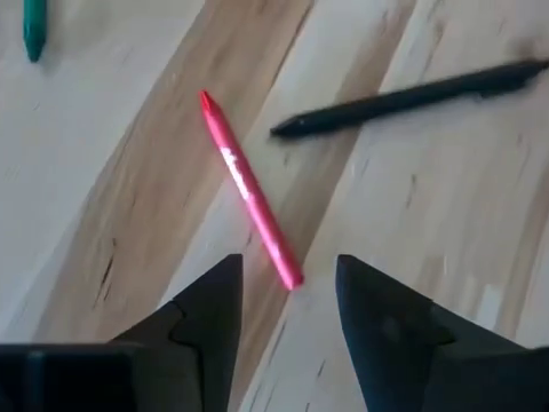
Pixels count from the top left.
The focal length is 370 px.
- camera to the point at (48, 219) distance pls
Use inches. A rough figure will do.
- roughly 5 inches
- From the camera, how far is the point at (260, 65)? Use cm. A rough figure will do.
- roughly 16 centimetres
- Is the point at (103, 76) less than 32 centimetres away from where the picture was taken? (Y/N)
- Y
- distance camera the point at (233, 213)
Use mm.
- roughly 146 millimetres
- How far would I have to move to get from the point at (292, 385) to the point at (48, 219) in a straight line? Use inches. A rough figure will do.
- roughly 4 inches
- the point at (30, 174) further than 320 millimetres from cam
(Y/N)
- N
